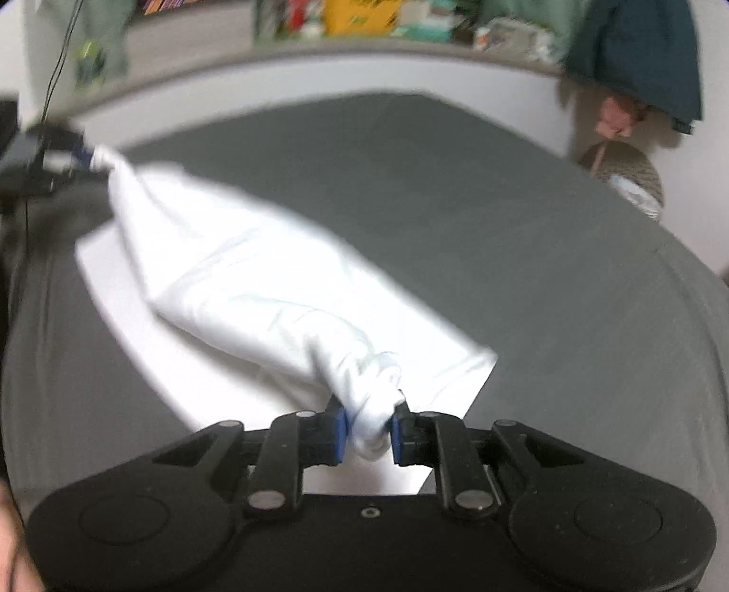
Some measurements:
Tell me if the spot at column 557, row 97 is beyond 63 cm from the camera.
Yes
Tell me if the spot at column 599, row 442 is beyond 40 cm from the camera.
No
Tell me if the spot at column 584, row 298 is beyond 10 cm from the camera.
Yes
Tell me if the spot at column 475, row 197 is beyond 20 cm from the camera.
Yes
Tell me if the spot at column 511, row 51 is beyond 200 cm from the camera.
No
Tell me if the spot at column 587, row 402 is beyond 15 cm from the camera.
Yes
